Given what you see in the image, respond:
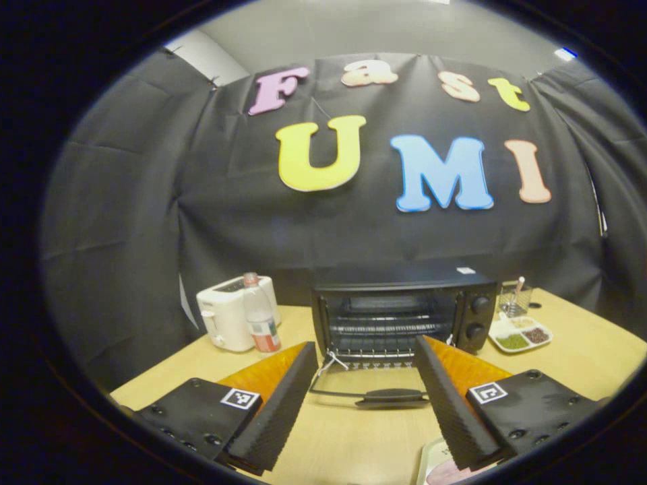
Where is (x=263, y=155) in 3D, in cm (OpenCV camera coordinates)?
(-25.0, -39.1, 77.7)

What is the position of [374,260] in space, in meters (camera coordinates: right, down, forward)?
(0.170, 0.068, 0.704)

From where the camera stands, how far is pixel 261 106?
2.677ft

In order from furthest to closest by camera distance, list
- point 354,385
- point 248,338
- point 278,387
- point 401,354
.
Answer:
1. point 248,338
2. point 401,354
3. point 354,385
4. point 278,387

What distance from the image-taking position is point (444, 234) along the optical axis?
0.633 meters

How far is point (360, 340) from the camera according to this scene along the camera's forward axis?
43.6cm

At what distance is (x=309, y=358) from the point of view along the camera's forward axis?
0.423 ft

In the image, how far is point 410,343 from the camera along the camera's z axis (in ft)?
1.297

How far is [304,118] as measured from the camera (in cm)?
75.0

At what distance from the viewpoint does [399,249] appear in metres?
0.680

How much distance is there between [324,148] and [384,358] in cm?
77.4

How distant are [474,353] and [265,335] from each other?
459mm

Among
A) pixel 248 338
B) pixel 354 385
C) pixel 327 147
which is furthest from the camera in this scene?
pixel 327 147

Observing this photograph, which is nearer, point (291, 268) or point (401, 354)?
point (401, 354)

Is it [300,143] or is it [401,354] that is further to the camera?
[300,143]

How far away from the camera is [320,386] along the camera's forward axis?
1.087ft

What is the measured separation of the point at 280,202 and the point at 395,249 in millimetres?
447

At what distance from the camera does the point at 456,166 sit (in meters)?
0.609

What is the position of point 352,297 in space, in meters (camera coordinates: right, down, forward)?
(0.049, 0.111, 0.369)

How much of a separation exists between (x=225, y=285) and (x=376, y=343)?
1.422ft

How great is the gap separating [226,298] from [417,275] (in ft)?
1.420

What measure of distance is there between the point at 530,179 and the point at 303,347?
97.6cm

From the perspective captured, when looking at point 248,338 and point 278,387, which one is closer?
point 278,387
